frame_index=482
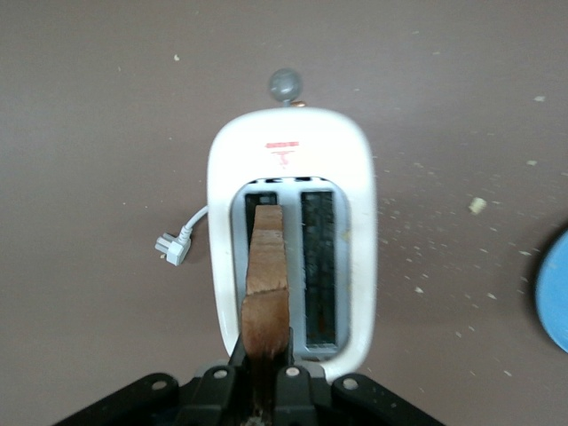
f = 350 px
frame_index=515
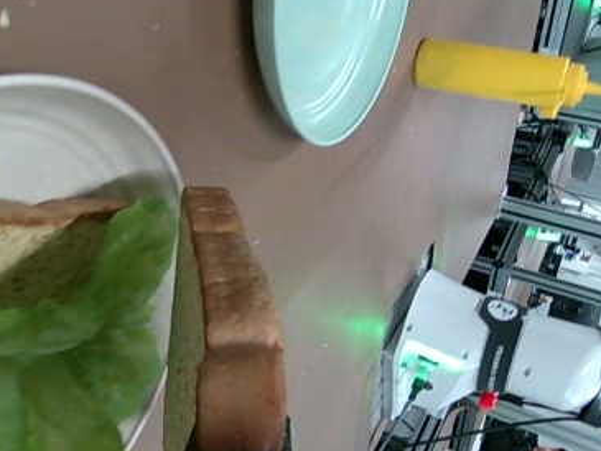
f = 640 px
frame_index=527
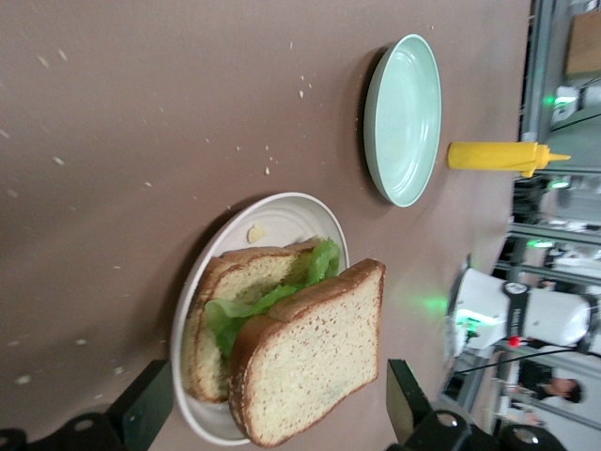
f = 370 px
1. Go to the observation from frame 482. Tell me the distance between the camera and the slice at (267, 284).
14.8 cm
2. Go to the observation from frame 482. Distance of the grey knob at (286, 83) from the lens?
25.7 cm
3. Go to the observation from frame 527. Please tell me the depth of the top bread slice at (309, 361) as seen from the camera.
24.2 cm
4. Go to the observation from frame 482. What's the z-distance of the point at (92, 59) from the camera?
40.1 cm
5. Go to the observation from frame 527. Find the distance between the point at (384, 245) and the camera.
50.8 cm
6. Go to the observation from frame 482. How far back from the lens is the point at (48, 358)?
48.2 cm
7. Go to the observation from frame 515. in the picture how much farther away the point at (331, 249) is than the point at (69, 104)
33.5 cm
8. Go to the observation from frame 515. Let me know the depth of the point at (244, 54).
35.6 cm
